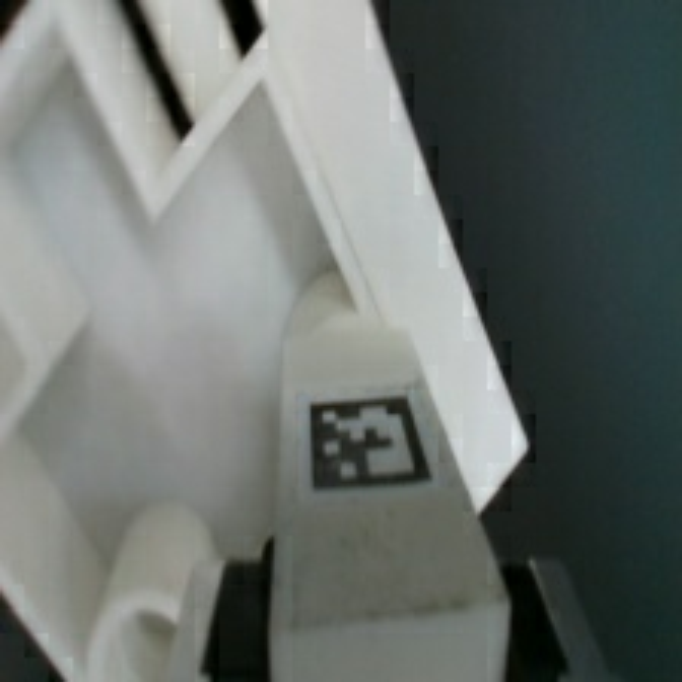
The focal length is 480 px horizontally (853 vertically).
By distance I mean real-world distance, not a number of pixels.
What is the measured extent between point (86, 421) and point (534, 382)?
145mm

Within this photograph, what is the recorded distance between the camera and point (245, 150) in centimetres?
13.9

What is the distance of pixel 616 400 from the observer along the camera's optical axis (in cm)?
16.8

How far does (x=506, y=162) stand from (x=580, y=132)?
0.076 ft

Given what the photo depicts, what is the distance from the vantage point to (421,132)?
0.472 ft

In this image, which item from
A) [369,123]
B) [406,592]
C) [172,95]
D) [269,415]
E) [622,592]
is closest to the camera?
[406,592]

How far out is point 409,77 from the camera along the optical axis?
14.0 cm

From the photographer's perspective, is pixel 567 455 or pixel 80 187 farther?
pixel 567 455

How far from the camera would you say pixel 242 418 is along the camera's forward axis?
0.154 meters

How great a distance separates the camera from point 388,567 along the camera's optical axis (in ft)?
0.217

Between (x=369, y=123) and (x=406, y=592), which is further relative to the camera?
(x=369, y=123)

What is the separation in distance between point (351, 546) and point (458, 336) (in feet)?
0.221

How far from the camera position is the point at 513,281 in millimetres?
156

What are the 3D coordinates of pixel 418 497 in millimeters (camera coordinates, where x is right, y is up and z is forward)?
(11, -14, 75)

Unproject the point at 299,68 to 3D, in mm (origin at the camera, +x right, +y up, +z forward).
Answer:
(-11, 35, 111)

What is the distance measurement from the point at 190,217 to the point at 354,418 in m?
0.077

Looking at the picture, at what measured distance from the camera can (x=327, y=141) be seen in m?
0.115

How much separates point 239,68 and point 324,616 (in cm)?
7.8

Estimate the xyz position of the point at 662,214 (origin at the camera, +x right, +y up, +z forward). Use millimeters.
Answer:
(103, 22, 157)

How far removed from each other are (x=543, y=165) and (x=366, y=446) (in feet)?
0.319

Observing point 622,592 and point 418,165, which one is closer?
point 418,165

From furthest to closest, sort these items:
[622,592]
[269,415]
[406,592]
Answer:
[622,592]
[269,415]
[406,592]

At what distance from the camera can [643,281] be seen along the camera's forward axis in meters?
0.161
